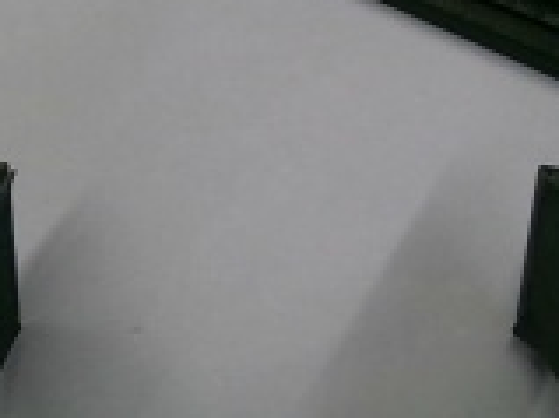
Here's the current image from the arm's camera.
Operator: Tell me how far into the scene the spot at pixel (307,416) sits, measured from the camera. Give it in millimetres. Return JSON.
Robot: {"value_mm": 102}
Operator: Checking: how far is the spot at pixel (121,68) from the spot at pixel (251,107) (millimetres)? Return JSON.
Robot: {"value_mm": 22}
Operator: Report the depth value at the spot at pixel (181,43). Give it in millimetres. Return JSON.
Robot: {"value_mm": 126}
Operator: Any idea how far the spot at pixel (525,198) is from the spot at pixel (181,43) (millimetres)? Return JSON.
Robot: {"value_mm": 60}
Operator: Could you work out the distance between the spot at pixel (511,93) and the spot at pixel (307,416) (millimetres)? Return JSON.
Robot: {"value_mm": 62}
